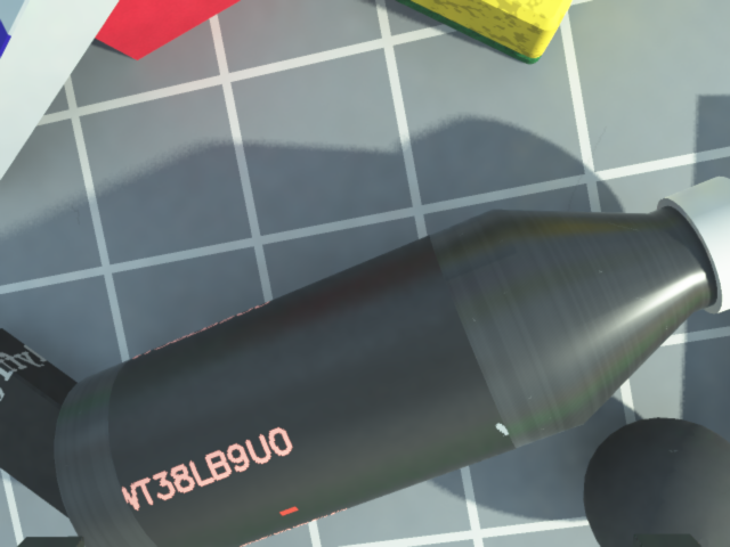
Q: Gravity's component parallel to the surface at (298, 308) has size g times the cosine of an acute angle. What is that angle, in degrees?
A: 30
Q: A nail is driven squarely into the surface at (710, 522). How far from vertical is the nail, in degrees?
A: 10
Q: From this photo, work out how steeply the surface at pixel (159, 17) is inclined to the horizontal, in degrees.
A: 90
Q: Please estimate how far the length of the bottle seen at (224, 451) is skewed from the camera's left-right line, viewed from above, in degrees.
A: 23
